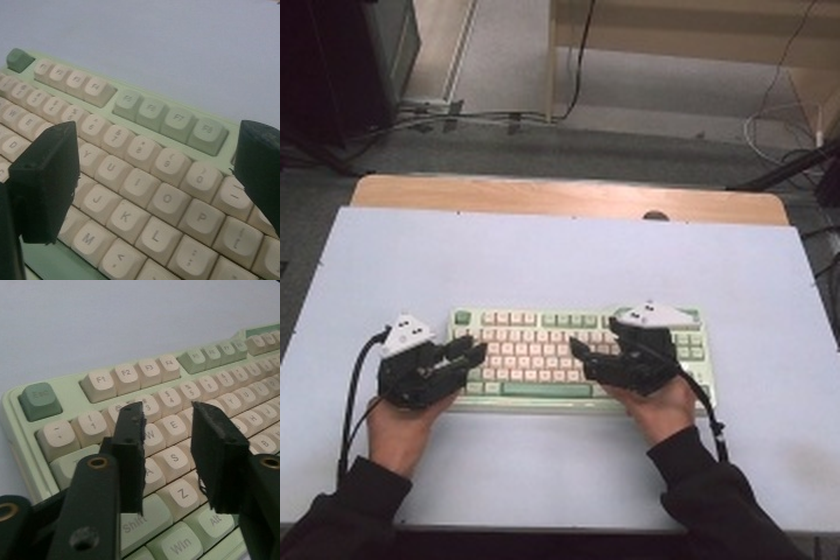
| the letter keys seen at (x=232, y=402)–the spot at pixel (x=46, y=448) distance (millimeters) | 131 |
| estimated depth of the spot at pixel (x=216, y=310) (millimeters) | 360 |
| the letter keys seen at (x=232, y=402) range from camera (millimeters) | 185 |
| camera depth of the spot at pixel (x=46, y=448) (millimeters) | 128 |
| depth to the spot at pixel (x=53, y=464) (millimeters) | 125 |
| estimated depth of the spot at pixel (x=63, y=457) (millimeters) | 125 |
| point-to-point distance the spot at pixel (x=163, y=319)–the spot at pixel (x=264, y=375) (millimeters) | 146 |
